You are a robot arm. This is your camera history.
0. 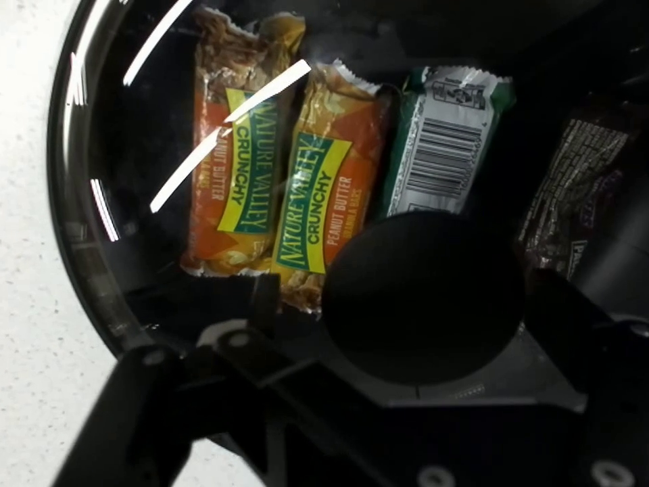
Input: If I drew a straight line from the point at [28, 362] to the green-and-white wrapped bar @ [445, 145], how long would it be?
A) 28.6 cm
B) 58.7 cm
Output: A)
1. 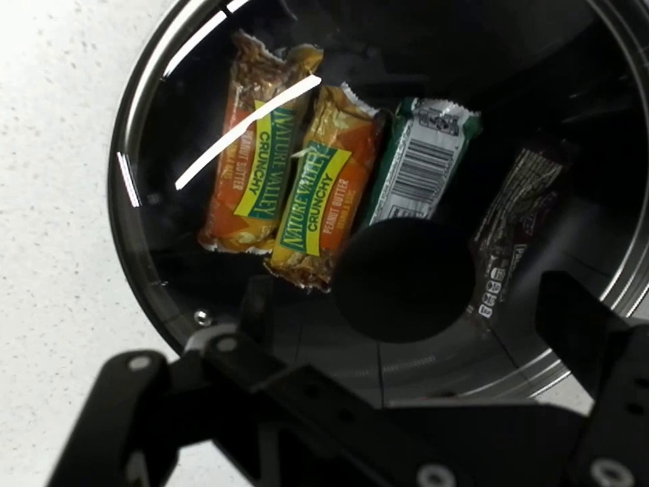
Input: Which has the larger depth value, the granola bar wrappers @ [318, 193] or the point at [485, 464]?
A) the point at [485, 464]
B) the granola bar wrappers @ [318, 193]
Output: B)
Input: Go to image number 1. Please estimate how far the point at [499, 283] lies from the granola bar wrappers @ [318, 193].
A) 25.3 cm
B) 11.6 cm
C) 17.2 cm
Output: B)
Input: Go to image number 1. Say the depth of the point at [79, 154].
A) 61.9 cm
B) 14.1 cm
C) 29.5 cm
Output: C)
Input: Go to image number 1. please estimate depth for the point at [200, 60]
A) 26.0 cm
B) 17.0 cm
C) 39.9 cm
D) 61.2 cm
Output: A)
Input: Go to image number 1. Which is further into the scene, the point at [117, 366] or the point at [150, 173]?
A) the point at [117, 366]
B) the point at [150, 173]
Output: B)
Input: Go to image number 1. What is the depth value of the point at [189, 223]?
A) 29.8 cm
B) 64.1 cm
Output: A)
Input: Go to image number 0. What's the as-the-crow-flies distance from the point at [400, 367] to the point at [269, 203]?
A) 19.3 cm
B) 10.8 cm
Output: B)
